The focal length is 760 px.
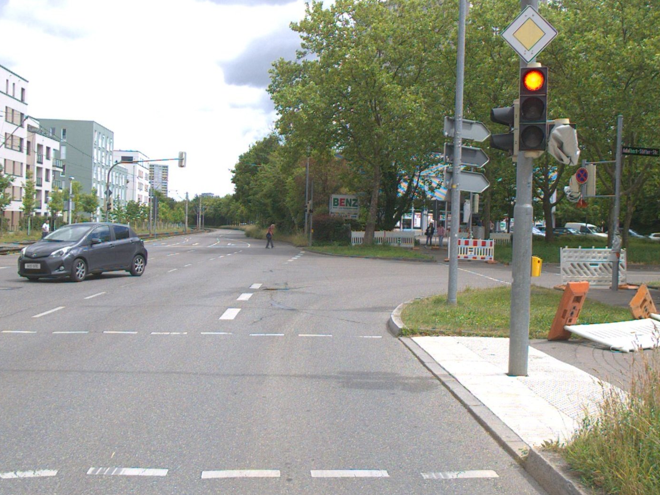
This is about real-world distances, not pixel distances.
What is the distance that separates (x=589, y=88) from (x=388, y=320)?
26226 mm

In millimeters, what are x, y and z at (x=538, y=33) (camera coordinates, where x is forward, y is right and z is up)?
(7829, 2130, 2090)

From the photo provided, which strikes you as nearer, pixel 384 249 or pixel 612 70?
pixel 612 70

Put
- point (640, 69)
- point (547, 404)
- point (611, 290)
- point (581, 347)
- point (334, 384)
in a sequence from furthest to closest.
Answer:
point (640, 69)
point (611, 290)
point (581, 347)
point (334, 384)
point (547, 404)

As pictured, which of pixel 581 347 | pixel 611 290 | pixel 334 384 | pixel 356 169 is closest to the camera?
pixel 334 384

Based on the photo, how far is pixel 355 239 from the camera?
4958 centimetres

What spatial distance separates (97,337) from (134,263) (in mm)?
11558

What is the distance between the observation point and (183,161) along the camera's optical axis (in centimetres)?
5246

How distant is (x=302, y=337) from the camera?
10.8m

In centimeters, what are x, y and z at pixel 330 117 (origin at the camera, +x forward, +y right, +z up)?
(4398, 4, 719)

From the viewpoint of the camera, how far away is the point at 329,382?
7738mm

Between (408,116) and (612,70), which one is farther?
(408,116)

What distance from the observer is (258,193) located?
74.9 metres

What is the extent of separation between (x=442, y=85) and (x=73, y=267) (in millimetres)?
29036

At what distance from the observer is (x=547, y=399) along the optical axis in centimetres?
700

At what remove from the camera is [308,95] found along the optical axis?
4198cm

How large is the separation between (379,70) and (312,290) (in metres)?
24.9

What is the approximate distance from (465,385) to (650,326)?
17.1ft

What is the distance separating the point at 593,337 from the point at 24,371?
7.20 meters

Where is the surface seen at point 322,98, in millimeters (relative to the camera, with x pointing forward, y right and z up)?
(44070, -407, 8205)

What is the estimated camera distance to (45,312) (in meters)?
13.1

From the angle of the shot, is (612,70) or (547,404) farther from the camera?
(612,70)

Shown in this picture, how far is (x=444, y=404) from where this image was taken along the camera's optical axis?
6908 mm
